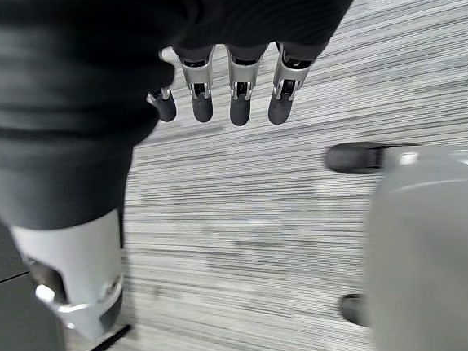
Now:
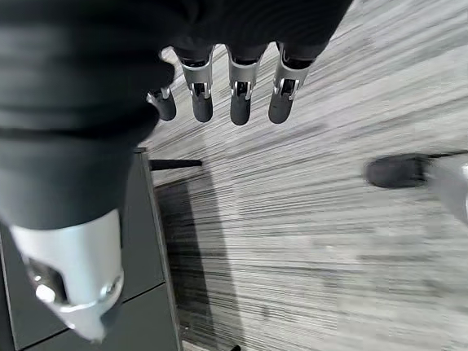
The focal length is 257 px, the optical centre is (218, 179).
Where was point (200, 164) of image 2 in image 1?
hidden
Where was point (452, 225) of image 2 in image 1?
[300, 221]
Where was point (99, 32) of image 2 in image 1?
on the gripper
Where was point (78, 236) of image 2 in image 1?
on the gripper
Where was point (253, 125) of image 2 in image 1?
hidden
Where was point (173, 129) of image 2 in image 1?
hidden
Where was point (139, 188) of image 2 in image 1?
hidden
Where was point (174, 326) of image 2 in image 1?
hidden
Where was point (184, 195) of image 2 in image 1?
hidden
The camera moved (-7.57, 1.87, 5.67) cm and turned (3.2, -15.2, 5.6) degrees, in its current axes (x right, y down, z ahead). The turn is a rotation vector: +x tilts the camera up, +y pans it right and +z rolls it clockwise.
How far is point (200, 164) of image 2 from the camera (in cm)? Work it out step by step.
Match in image 1: hidden, so can't triangulate
Depth ≈ 92.6 cm
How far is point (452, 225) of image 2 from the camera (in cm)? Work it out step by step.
Match in image 1: (300, 221)
Lens distortion: small
Corrected for the turn = (300, 221) rotated by (-3.2, 15.2, -5.6) degrees = (391, 230)
Shift in x = 391 - 452 = -61 px
Pixels from centre = 391 - 218 = 173 px
Depth = (focal length · move right - pixels from centre · move ahead) / shift = (257 · (-7.57) - 173 · 5.67) / (-61) = (-1945.49 - 980.91) / (-61) = -2926.4 / (-61) = 48.0 cm
